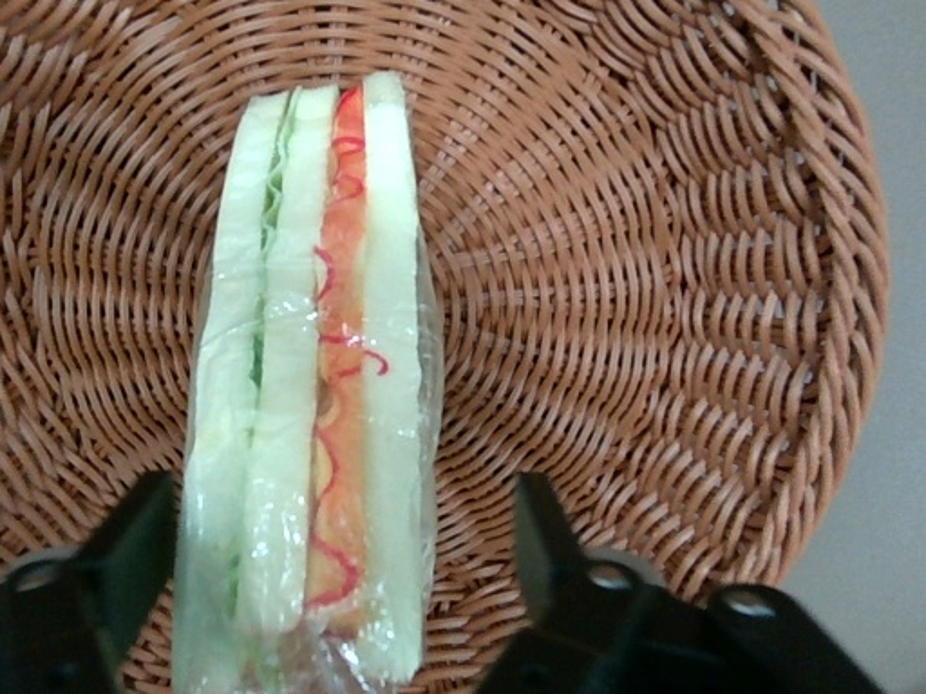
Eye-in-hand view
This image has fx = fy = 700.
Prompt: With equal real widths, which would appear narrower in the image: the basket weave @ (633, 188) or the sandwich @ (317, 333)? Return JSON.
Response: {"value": "the basket weave"}

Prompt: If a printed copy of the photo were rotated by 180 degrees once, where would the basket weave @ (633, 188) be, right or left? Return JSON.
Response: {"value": "left"}

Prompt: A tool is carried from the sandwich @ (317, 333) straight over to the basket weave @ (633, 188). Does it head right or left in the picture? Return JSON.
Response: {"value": "right"}

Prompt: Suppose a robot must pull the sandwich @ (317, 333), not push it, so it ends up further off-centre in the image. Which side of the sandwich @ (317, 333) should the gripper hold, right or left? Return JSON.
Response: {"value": "left"}

